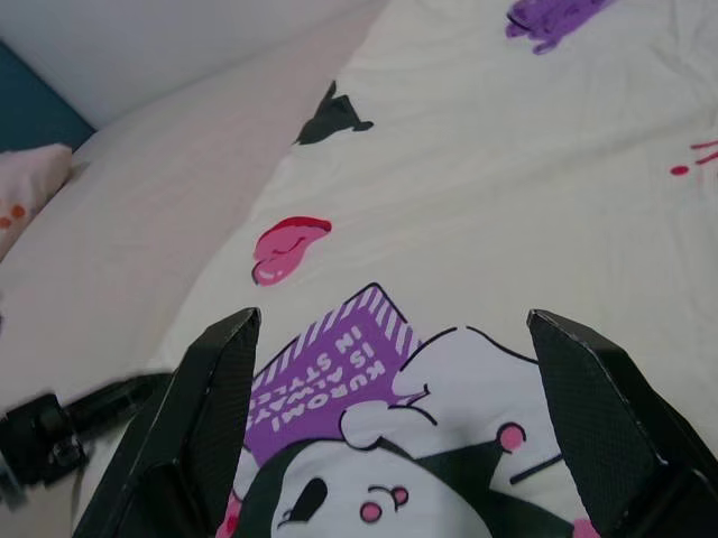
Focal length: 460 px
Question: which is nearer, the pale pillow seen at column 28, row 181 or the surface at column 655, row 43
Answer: The surface at column 655, row 43, by the look of it.

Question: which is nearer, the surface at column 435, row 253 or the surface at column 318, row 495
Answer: The surface at column 318, row 495, by the look of it.

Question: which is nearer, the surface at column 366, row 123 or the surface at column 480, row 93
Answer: The surface at column 480, row 93, by the look of it.

